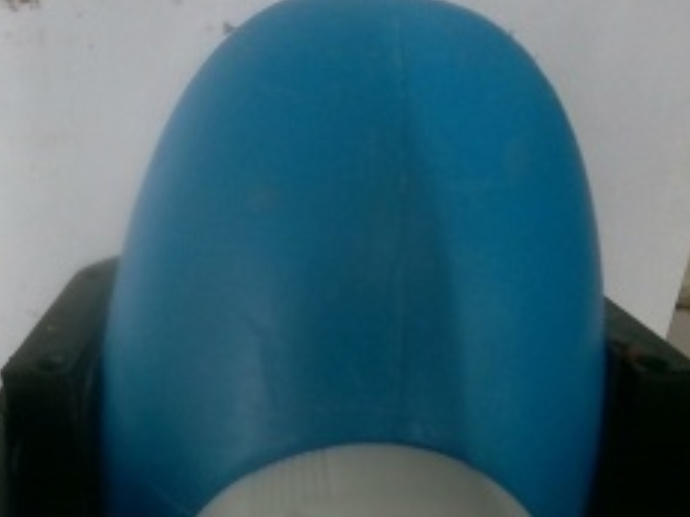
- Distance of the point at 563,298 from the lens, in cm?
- The range from the camera to the point at 563,298 is 8.0 cm.
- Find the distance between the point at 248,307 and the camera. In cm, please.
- The point at 248,307 has a depth from the camera of 7.0 cm.
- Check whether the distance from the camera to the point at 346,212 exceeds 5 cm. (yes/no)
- Yes
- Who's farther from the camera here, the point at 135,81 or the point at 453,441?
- Of the point at 135,81 and the point at 453,441, the camera is farther from the point at 135,81.
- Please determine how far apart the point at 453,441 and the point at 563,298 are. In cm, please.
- Measured in 3D, the distance from the point at 453,441 to the point at 563,298 is 2.3 cm.
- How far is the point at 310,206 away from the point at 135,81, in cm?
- The Euclidean distance from the point at 310,206 to the point at 135,81 measures 15.2 cm.
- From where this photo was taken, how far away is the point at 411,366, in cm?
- The z-distance from the camera to the point at 411,366 is 7.1 cm.
